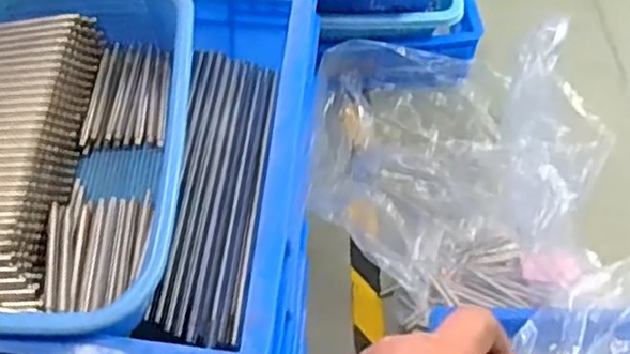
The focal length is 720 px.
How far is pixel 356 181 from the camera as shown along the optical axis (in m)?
0.989

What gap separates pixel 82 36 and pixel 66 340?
0.858 ft

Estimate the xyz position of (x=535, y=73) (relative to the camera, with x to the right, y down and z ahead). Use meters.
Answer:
(0.249, -0.121, 0.856)

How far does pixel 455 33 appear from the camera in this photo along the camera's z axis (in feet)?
3.673

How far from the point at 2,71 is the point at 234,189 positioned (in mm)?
196

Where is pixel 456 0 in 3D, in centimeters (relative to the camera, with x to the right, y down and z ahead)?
(20.1, -25.9, 106.5)

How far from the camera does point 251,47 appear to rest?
58.1 centimetres

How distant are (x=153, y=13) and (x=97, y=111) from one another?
8.7 centimetres

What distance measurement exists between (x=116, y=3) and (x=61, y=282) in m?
0.232

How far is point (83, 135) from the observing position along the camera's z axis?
0.526 meters

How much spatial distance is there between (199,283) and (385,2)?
2.172 feet

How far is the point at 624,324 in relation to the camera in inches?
24.27

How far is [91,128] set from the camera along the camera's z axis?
52.9 cm

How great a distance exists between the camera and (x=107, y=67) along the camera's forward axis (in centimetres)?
55.5

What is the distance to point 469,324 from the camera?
1.227ft

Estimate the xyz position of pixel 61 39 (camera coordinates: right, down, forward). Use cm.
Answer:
(-19.3, -10.4, 52.3)

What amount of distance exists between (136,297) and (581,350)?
37.8cm

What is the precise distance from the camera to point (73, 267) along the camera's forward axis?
0.449 m
